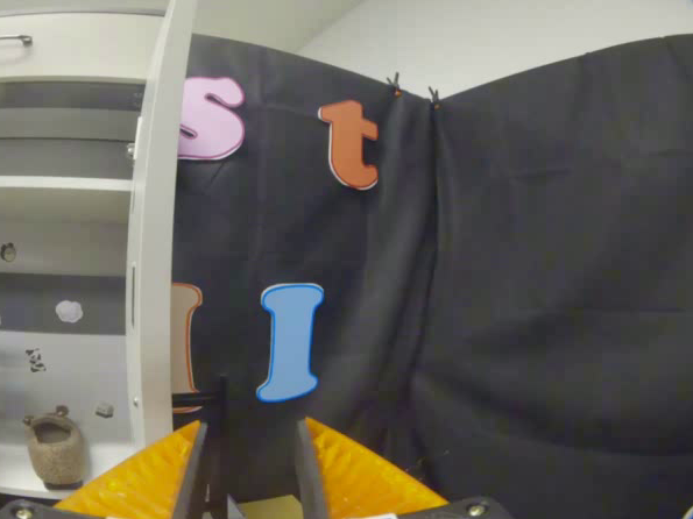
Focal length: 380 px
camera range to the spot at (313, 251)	79.0 centimetres.
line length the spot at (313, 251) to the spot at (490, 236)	43.8 centimetres.
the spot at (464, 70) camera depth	116.5 centimetres.
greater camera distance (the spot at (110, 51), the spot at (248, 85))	The spot at (248, 85).
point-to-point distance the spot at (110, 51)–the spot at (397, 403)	100.4 centimetres.
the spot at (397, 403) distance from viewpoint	89.1 centimetres.
